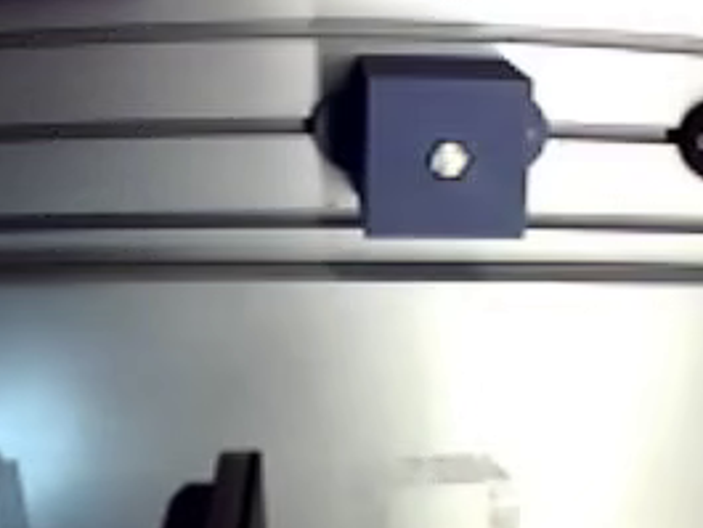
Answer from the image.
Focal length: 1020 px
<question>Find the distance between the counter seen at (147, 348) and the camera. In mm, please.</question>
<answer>545 mm</answer>
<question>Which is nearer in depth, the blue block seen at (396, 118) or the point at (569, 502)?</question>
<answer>the blue block seen at (396, 118)</answer>
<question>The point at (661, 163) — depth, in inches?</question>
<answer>21.0 in</answer>
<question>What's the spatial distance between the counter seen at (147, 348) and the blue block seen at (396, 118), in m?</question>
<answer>0.196 m</answer>
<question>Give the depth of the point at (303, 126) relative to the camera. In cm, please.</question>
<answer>52.6 cm</answer>
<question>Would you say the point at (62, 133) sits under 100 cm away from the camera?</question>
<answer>yep</answer>
